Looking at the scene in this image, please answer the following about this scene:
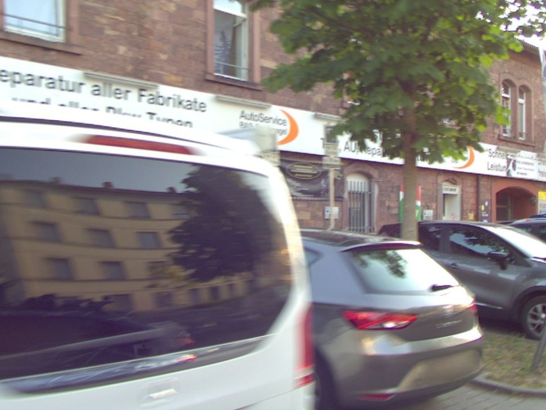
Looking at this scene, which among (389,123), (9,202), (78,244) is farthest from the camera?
(389,123)

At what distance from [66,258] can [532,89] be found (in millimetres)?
23375

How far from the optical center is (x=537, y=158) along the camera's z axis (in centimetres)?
2182

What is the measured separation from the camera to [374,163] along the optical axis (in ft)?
52.0

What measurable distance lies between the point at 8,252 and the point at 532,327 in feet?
24.8

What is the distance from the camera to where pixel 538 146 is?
22.3 m

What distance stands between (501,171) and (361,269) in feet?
56.9

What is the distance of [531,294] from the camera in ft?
25.9

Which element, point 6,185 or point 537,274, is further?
point 537,274

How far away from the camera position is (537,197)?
22478mm

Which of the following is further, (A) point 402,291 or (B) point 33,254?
(A) point 402,291

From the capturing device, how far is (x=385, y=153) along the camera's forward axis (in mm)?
7725

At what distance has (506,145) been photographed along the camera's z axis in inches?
800

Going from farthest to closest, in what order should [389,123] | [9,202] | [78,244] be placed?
[389,123], [78,244], [9,202]

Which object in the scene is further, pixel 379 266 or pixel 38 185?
pixel 379 266

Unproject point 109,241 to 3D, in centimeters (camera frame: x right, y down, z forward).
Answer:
(-52, 11, 174)

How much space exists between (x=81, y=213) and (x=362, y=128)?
220 inches

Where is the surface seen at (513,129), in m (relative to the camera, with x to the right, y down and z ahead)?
(8.84, -2.65, 21.49)

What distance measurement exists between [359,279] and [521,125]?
64.6 feet

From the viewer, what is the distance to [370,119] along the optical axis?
7635 millimetres

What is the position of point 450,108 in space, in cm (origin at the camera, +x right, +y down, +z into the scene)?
(207, -108, 681)

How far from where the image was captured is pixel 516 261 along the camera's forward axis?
7911 mm

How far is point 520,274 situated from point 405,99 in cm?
318
